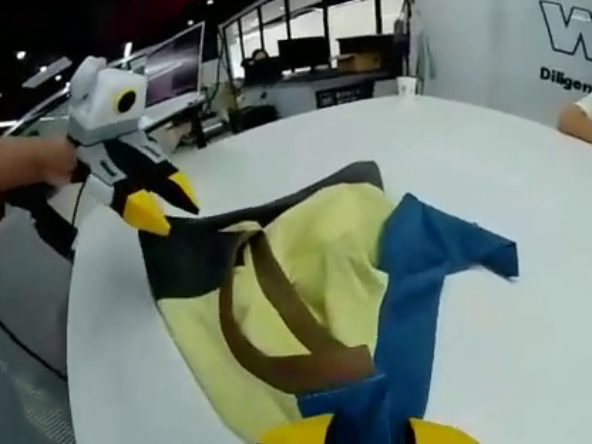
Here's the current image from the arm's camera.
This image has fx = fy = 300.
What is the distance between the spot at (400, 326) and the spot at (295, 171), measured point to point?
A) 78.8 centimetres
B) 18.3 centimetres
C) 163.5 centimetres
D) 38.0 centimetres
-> D
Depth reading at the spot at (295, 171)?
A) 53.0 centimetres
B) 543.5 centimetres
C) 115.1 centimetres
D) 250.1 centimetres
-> A
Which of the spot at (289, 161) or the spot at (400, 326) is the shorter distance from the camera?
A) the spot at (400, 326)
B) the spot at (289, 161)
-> A
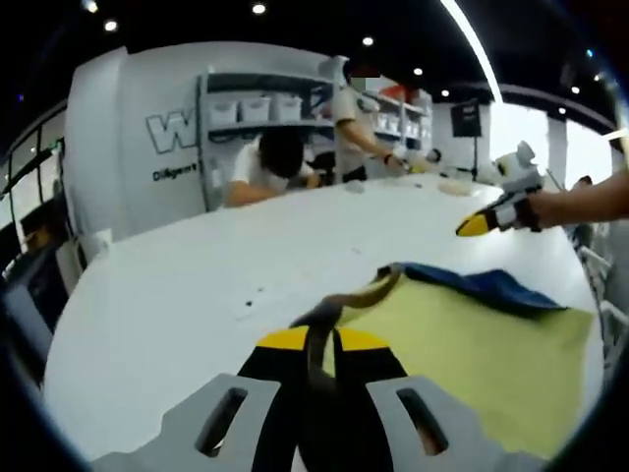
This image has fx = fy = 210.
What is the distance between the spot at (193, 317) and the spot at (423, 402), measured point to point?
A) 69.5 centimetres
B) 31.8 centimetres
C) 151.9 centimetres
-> B
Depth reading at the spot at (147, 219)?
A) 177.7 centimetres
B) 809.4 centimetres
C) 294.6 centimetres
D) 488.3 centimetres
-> A
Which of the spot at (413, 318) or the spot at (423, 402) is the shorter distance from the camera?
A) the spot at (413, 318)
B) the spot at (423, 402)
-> B
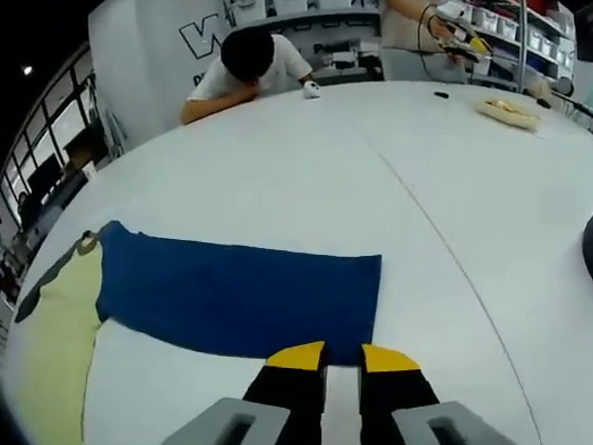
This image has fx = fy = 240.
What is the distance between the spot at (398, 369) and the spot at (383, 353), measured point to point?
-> 1.3 centimetres
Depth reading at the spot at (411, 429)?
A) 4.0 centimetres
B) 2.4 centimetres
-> A
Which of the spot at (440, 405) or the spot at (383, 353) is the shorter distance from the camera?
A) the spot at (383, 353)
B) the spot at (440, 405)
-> B
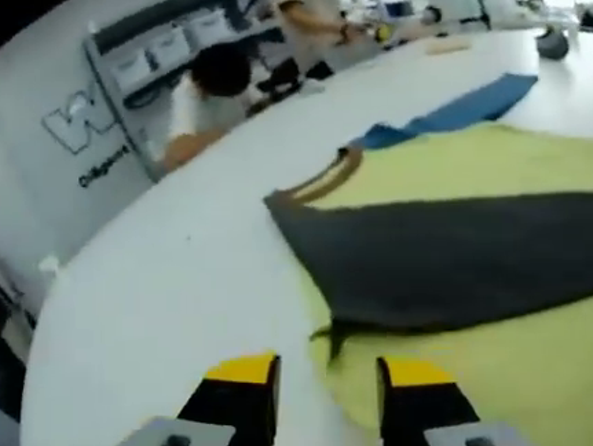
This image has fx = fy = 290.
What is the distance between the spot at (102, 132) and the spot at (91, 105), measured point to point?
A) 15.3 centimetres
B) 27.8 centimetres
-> B
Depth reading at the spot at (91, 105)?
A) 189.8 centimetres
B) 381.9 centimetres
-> A
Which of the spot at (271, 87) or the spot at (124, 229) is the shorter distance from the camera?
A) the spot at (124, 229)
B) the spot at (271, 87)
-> A
